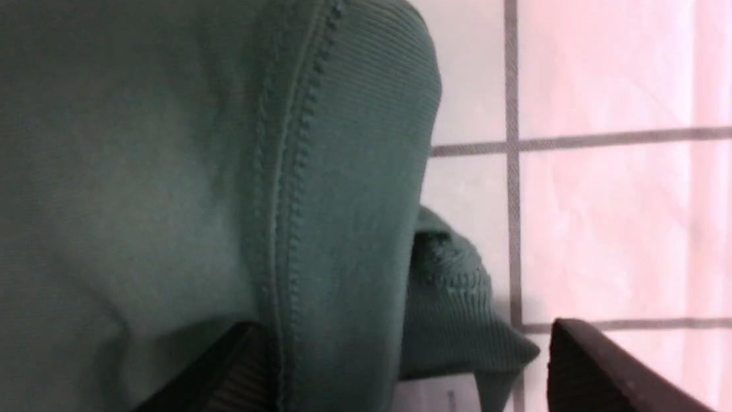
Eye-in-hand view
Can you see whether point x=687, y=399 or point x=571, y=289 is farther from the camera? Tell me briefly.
Checking point x=687, y=399 against point x=571, y=289, the farther from the camera turns out to be point x=571, y=289.
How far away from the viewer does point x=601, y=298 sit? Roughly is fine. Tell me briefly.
Looking through the camera, point x=601, y=298 is about 13 centimeters away.
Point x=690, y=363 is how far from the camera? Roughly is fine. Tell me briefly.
From the viewpoint of this photo, point x=690, y=363 is 13 centimeters away.
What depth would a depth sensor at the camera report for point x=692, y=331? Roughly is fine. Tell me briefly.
Point x=692, y=331 is at a depth of 13 centimeters.
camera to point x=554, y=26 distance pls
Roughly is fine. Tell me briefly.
The camera sees point x=554, y=26 at a depth of 12 centimeters.
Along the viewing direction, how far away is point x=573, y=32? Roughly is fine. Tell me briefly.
From where the picture was taken, point x=573, y=32 is about 12 centimeters away.
